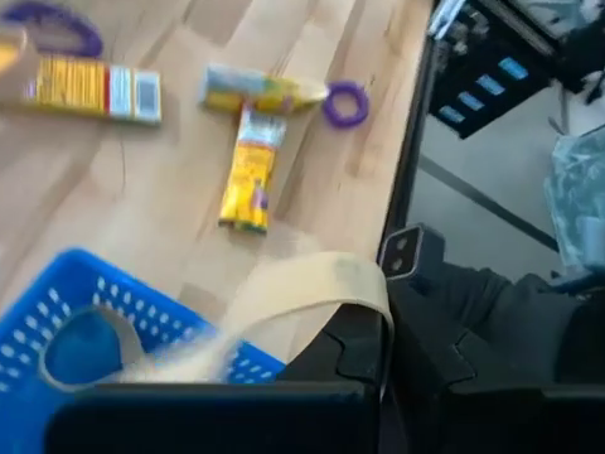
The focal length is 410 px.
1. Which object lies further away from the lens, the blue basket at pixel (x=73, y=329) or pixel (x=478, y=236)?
Pixel (x=478, y=236).
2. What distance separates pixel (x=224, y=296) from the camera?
0.278 meters.
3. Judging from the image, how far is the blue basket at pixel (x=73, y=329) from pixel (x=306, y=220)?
0.170 meters.
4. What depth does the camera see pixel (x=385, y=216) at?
0.362 meters.
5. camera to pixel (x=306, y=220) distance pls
0.325 meters.
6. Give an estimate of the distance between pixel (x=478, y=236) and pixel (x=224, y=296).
1.634 meters.
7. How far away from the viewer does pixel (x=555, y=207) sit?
2.019 meters.
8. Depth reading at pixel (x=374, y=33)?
0.439 meters.
